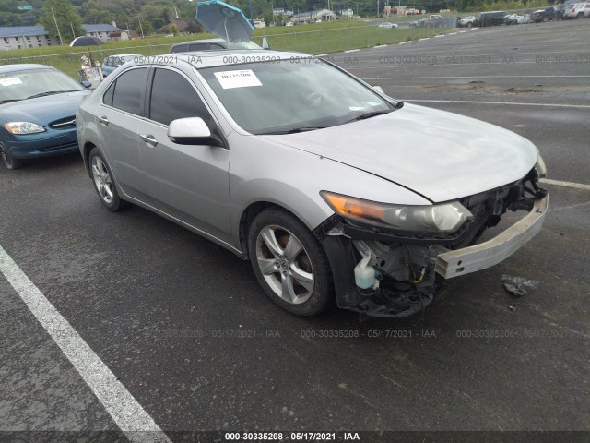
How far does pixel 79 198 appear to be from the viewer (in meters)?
5.66

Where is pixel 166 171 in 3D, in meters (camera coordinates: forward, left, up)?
(3.59, 1.07, 0.42)

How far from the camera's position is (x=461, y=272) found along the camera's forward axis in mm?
2283

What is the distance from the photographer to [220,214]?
125 inches

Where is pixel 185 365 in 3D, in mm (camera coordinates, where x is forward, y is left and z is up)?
(2607, 662, -869)

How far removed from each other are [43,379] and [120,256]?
157cm

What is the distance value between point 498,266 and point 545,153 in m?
3.11

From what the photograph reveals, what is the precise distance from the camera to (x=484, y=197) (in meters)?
2.46

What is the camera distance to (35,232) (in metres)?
4.71

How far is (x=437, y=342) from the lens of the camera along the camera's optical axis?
2.61m

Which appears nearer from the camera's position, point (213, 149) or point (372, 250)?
point (372, 250)

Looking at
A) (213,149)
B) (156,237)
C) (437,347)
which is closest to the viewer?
(437,347)

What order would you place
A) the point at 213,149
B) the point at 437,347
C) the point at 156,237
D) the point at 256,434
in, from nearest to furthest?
the point at 256,434 < the point at 437,347 < the point at 213,149 < the point at 156,237

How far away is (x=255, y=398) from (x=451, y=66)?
16304 millimetres

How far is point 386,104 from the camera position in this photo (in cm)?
386

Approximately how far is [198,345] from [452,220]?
1.73 meters

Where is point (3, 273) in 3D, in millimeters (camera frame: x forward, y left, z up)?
(3836, 2603, -465)

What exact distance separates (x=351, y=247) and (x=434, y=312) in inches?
34.9

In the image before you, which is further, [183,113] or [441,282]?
[183,113]

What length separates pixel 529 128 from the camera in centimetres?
684

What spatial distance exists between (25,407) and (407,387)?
83.0 inches

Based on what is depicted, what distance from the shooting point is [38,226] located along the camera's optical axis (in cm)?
486
